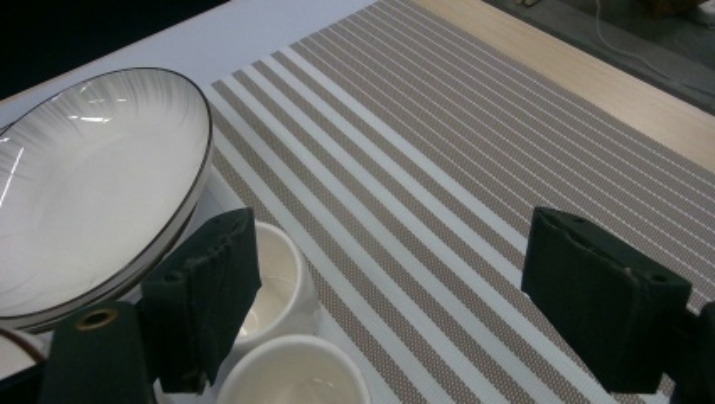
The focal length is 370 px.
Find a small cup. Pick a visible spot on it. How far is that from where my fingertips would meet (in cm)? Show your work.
Where the fingertips would meet: pixel (386, 223), depth ≈ 11.2 cm
Small cup: pixel (295, 371), depth ≈ 16.9 cm
Ahead = object depth - fingertip depth = 16.9 - 11.2 = 5.7 cm
Right of the fingertips ≈ -3.7 cm
Down from the fingertips ≈ 7.2 cm
Straight-line distance = sqrt(ahead^2 + right^2 + down^2) = sqrt(5.7^2 + (-3.7)^2 + 7.2^2) = 9.9 cm
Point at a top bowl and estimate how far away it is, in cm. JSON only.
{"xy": [105, 152], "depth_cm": 29.0}
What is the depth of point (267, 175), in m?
0.290
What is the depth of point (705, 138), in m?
0.326
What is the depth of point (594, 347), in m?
0.071
